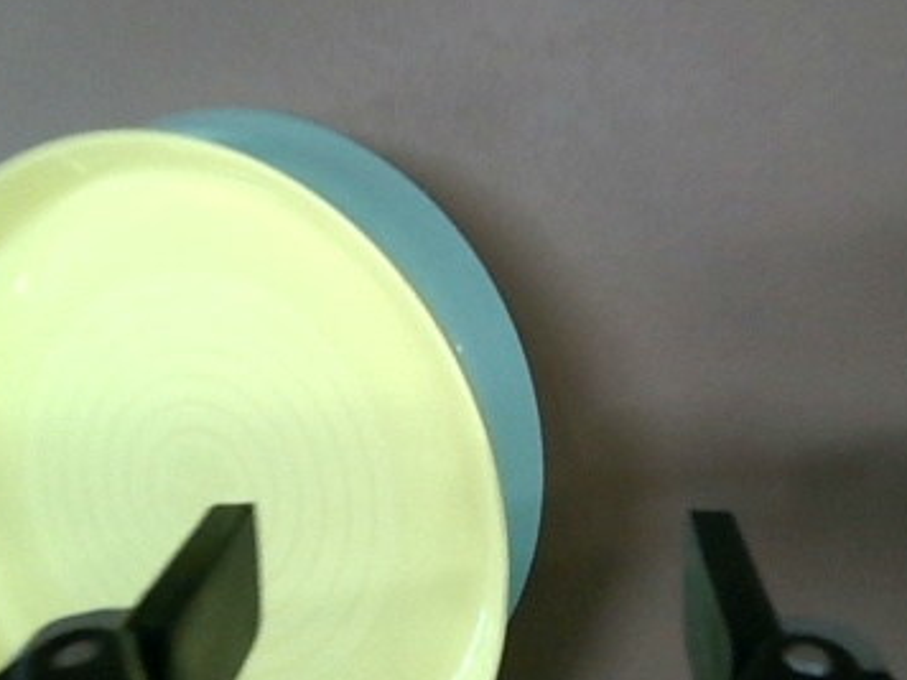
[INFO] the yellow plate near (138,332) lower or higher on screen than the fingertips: higher
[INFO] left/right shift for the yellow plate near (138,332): left 9.5 centimeters
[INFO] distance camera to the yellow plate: 25.9 centimeters
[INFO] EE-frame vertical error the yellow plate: up 1.2 centimeters
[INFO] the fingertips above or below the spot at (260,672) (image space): above
